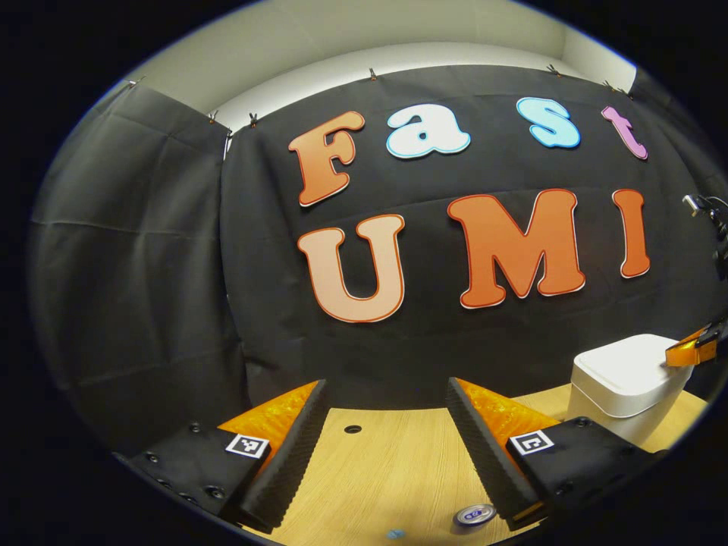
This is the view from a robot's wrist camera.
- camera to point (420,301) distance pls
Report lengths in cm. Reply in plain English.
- From the lens, point (420,301) is about 57.6 centimeters away.
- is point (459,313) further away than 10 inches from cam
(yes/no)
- yes
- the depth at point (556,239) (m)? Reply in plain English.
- The range from the camera to point (556,239) is 0.466 meters.
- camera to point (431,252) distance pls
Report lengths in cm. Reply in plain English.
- From the lens, point (431,252) is about 55.8 centimeters away.
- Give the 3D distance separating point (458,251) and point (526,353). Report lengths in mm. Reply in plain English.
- The distance of point (458,251) from point (526,353) is about 372 millimeters.
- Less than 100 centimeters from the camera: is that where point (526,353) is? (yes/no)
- yes
